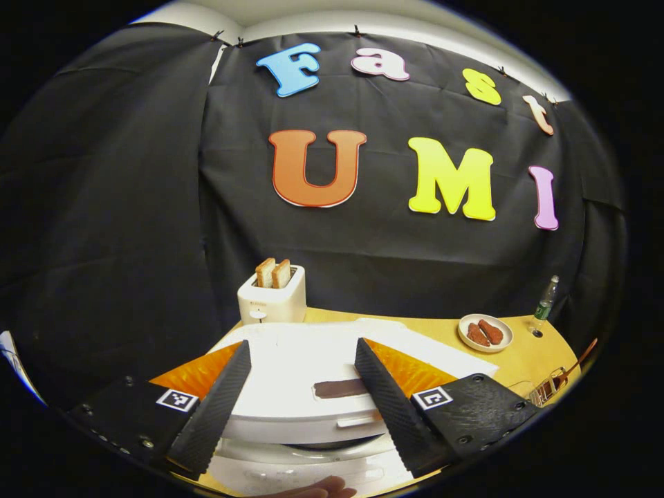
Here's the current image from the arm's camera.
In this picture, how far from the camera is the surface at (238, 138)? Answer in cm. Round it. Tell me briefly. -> The estimated depth of the surface at (238, 138) from the camera is 61 cm.
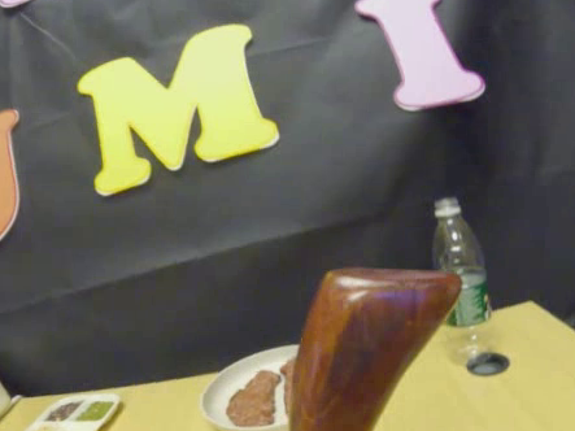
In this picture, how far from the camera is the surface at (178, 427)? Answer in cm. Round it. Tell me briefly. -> The estimated depth of the surface at (178, 427) from the camera is 45 cm.
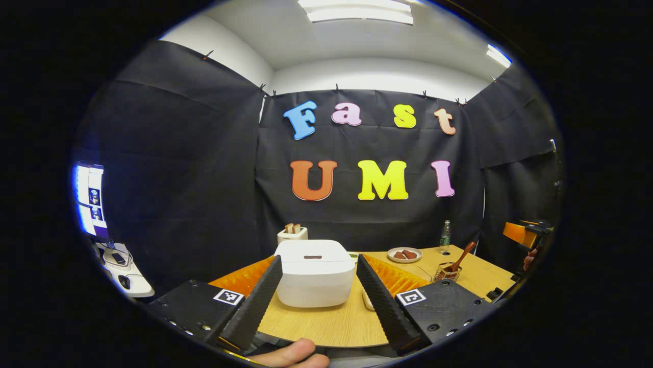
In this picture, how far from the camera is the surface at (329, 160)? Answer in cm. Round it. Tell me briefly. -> The estimated depth of the surface at (329, 160) from the camera is 108 cm.
